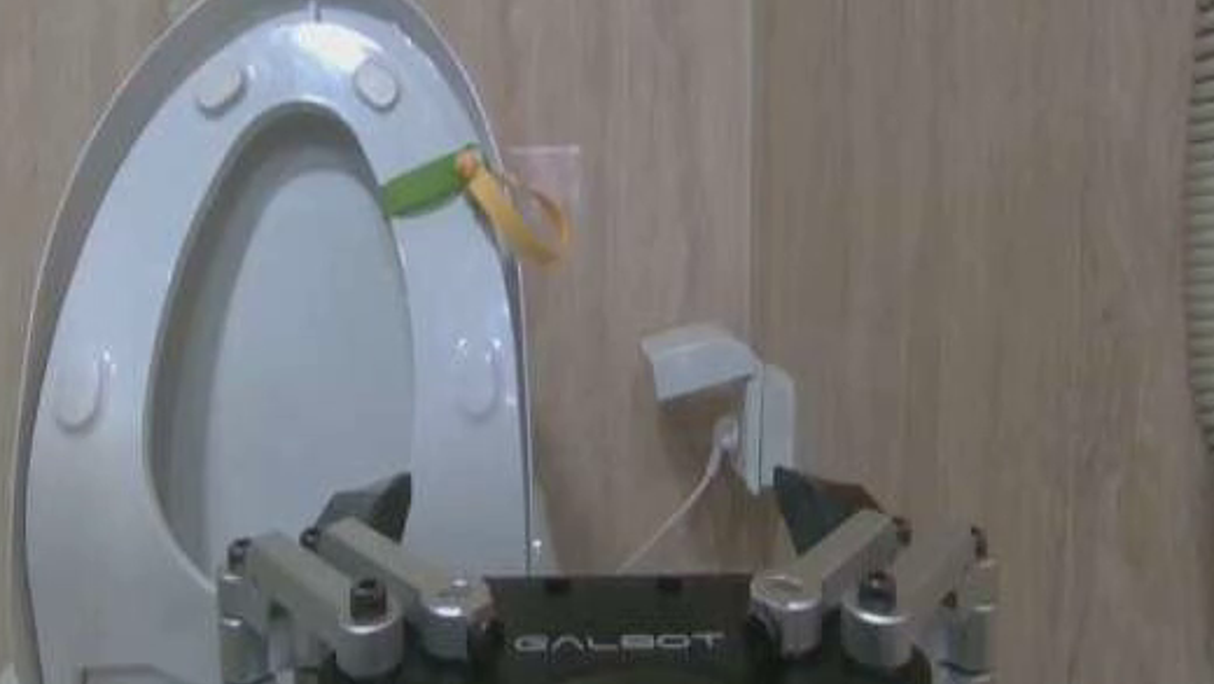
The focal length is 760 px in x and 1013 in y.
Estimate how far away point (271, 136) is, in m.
0.635
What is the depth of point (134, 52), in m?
0.893
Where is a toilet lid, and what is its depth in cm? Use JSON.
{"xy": [250, 346], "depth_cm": 63.2}
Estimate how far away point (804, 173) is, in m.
0.803
